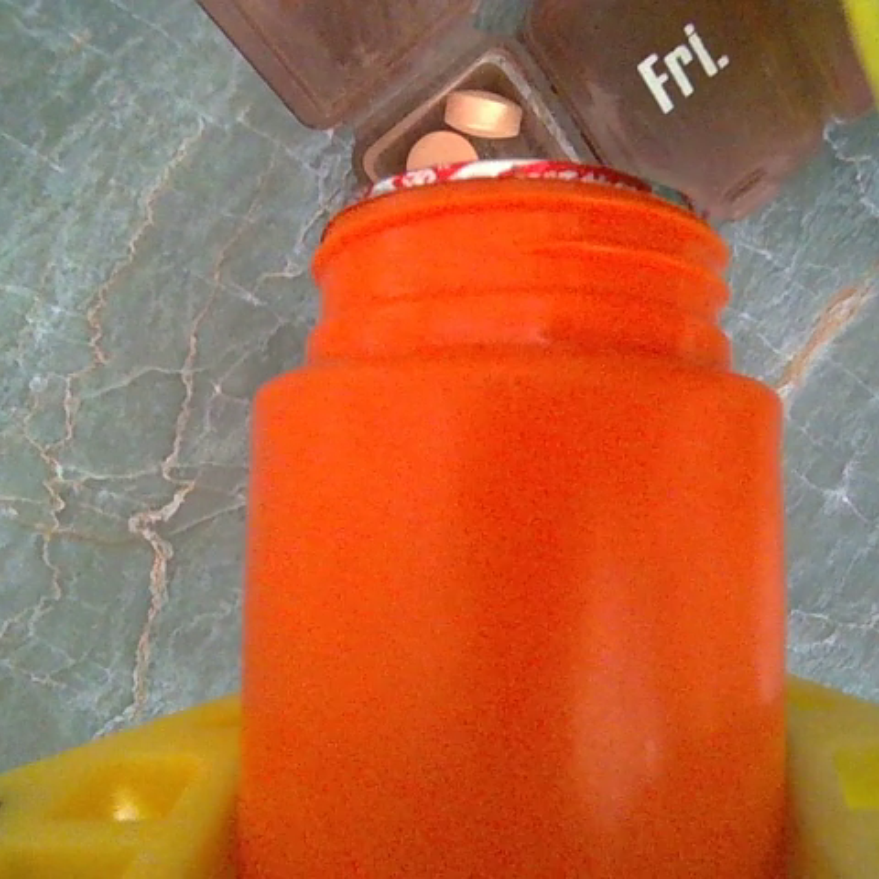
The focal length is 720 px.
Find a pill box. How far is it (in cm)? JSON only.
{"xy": [709, 99], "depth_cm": 9.5}
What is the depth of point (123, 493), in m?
0.124
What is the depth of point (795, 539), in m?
0.147
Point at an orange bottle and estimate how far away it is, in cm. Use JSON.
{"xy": [513, 608], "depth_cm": 5.3}
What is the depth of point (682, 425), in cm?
5.7
